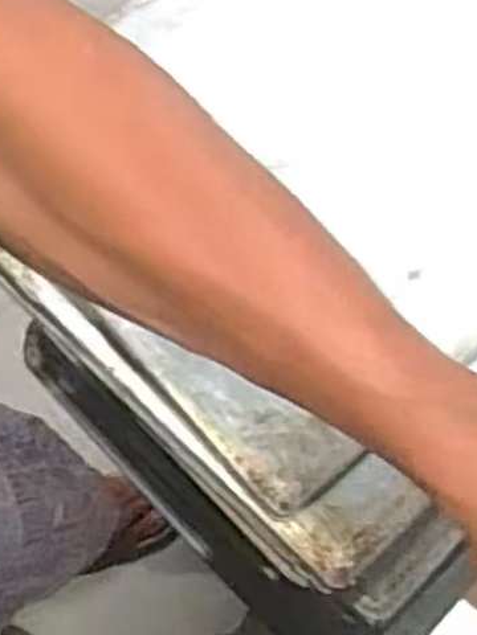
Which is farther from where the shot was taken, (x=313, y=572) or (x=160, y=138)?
(x=313, y=572)

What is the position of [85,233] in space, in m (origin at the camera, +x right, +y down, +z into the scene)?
(-0.048, -0.026, 0.303)

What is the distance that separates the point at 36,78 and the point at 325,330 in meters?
0.121

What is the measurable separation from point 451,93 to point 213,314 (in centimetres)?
38.7

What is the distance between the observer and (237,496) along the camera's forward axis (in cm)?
52.7

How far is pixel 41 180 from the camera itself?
292mm

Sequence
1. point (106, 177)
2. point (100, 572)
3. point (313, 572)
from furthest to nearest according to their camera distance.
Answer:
point (100, 572), point (313, 572), point (106, 177)

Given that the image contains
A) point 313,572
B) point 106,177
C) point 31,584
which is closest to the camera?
point 106,177

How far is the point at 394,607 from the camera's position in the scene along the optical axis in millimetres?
520

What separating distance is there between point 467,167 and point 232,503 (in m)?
0.271

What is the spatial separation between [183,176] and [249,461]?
0.846 ft

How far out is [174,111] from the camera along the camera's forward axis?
0.302m

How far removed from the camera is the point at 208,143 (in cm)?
30.9

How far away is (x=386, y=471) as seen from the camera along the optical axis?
1.714ft

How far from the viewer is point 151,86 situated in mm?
299

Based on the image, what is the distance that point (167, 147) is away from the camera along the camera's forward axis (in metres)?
0.300

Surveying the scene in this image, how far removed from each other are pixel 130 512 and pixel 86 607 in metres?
0.136

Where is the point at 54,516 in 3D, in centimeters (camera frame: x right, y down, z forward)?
(-13.6, 14.9, 70.7)

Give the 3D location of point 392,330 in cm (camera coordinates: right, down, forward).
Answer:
(5.6, 0.5, 33.4)

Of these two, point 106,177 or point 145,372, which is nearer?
point 106,177

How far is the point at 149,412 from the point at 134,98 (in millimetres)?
281

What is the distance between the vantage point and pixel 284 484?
1.706 ft
